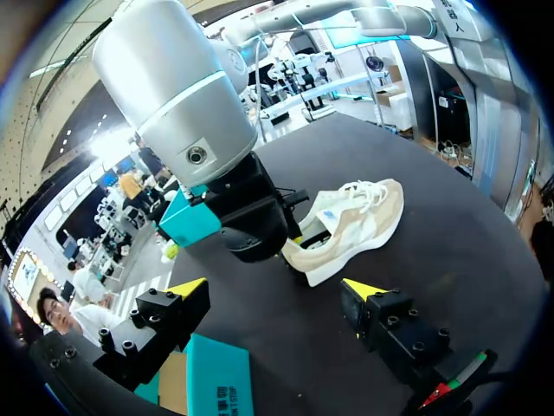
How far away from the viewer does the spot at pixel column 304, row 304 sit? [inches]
12.1
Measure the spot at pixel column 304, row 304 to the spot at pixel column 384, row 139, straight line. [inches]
24.7
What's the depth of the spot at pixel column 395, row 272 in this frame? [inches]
10.3
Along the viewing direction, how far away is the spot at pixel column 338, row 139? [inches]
28.1
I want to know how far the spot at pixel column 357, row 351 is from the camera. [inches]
7.9
